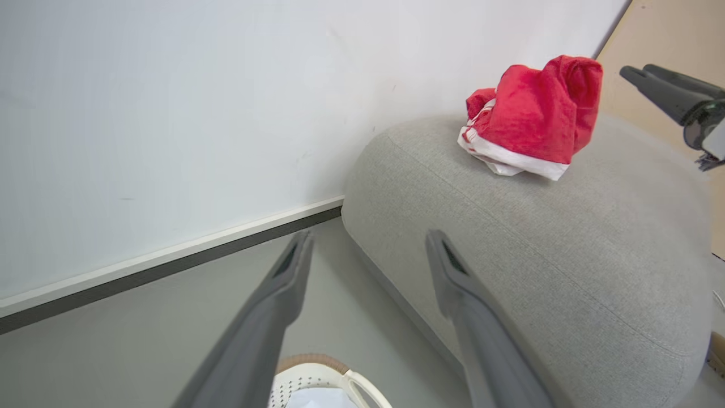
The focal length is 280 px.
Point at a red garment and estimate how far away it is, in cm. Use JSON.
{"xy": [540, 118], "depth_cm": 36.7}
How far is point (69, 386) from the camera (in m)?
0.380
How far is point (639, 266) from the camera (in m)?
0.317
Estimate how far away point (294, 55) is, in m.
0.440
